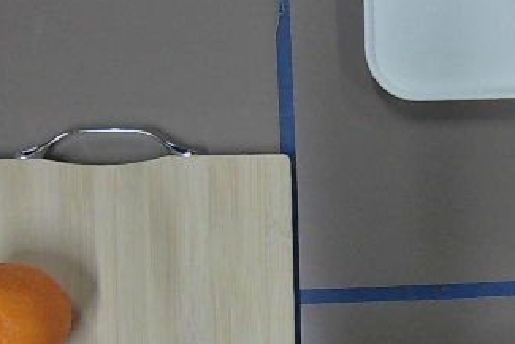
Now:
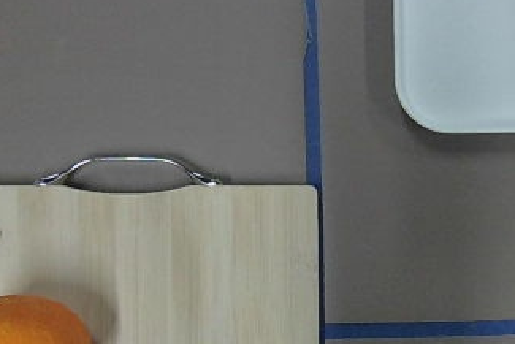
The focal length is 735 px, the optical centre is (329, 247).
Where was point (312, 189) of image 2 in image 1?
[286, 157]
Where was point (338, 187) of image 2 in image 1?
[312, 155]
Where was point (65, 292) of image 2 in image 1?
[47, 261]
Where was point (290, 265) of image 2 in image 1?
[265, 232]
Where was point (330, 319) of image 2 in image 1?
[306, 284]
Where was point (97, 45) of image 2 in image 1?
[74, 20]
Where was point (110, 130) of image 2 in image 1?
[88, 103]
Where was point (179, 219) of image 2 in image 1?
[157, 188]
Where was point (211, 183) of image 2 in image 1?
[187, 153]
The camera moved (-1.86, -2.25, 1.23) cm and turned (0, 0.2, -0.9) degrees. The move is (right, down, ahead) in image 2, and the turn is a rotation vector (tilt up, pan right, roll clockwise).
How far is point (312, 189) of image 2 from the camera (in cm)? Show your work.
Match in image 1: (286, 157)
Lens distortion: small
Corrected for the turn = (286, 157) rotated by (0, -0.2, 0.9) degrees = (285, 156)
Shift in y = 156 - 189 = -33 px
Pixels from centre = 156 - 247 = -91 px
Depth = (focal length × move down - pixels from centre × move ahead) / shift = (735 × (-2.25) - (-91) × 1.23) / (-33) = (-1653.75 - (-111.93)) / (-33) = -1541.82 / (-33) = 46.7 cm
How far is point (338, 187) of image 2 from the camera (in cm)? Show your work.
Match in image 1: (312, 155)
Lens distortion: small
Corrected for the turn = (312, 155) rotated by (0, -0.2, 0.9) degrees = (311, 155)
Shift in y = 155 - 187 = -32 px
Pixels from centre = 155 - 247 = -92 px
Depth = (focal length × move down - pixels from centre × move ahead) / shift = (735 × (-2.25) - (-92) × 1.23) / (-32) = (-1653.75 - (-113.16)) / (-32) = -1540.59 / (-32) = 48.1 cm
